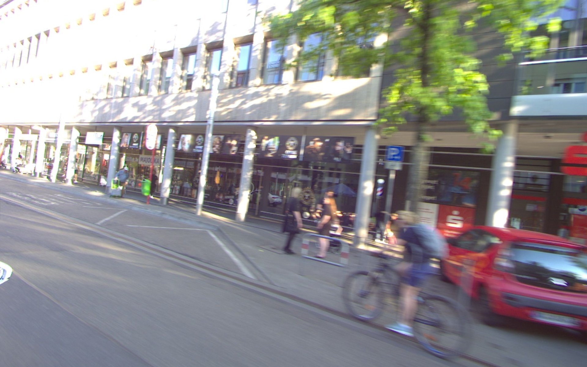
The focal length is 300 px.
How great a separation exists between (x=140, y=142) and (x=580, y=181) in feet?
67.4

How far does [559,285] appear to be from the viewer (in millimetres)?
4297

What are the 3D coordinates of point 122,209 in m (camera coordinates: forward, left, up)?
(12.35, 7.07, -0.69)

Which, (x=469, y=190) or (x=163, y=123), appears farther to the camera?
(x=163, y=123)

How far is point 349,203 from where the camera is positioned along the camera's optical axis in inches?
660

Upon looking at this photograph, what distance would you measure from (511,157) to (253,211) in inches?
542

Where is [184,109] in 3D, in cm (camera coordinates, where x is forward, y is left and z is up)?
(1423, 519, 375)

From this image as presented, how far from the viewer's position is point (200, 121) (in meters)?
13.6

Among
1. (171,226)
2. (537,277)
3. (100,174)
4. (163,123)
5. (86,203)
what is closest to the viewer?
(537,277)

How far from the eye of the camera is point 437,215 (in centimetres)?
1137

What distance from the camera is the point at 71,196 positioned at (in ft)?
47.5

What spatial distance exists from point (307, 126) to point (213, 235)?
4.98m

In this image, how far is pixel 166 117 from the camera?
1483cm

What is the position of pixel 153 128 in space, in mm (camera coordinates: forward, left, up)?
(14235, 6672, 2856)

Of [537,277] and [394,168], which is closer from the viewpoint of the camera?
[537,277]

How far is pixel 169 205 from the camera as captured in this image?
15685mm

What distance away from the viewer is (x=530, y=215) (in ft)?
44.9

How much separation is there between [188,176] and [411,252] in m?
20.8

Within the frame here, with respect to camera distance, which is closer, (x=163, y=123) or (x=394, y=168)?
(x=394, y=168)

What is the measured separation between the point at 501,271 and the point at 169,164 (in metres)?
14.2

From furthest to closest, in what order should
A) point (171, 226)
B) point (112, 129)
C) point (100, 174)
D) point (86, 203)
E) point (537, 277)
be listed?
1. point (100, 174)
2. point (112, 129)
3. point (86, 203)
4. point (171, 226)
5. point (537, 277)

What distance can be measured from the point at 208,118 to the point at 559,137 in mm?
11880

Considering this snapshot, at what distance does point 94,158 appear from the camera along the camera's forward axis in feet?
85.9
